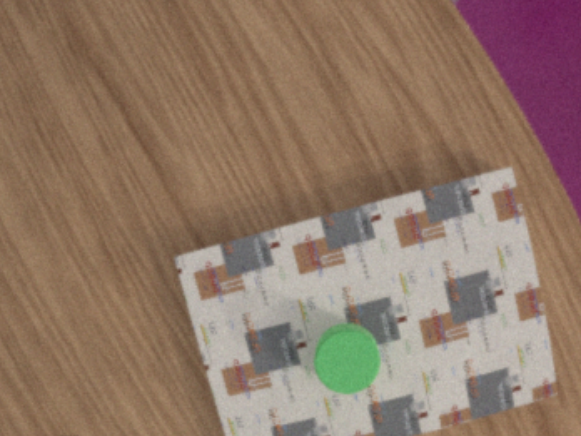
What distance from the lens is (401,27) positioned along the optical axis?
0.368m

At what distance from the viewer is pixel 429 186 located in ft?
1.199

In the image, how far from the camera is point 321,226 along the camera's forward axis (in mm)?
352

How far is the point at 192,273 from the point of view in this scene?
358 millimetres

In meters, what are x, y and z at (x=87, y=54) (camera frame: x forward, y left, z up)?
(0.384, 0.145, 0.122)

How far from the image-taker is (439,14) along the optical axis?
1.202 ft

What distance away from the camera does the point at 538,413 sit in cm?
35.7

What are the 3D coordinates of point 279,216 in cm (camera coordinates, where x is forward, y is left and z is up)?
(37.2, 0.7, 0.1)

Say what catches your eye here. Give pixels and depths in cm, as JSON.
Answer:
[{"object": "book", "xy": [389, 283], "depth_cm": 34.9}, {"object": "cylinder", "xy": [346, 358], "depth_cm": 32.5}]

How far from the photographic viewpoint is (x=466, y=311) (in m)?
0.345

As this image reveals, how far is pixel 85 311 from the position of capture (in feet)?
1.252
